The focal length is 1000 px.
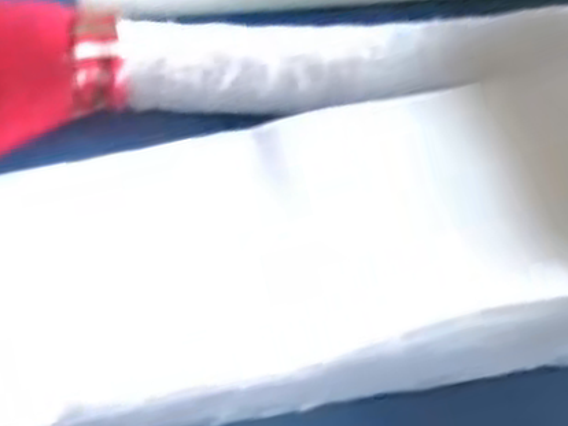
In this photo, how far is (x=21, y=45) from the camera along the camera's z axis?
37.0 cm

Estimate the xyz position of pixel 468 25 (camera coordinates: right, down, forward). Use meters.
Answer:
(0.070, -0.073, 0.401)

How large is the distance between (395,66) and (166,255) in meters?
0.12

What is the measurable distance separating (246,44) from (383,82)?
0.05m

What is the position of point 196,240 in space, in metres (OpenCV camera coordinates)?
(-0.030, 0.010, 0.346)

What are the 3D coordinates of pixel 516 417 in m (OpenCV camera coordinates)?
(0.080, 0.072, 0.363)

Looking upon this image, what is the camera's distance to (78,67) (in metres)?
0.37

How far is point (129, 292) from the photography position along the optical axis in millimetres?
335

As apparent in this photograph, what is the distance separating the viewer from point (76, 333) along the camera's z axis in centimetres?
32.5

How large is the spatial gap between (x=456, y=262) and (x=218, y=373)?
87 millimetres

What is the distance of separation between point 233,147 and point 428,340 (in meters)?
0.10

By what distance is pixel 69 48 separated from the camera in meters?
0.37

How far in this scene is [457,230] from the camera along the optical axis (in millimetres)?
348

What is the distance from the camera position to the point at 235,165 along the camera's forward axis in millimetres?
361

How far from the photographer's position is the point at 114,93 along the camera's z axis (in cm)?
37.7

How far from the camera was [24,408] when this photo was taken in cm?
30.8
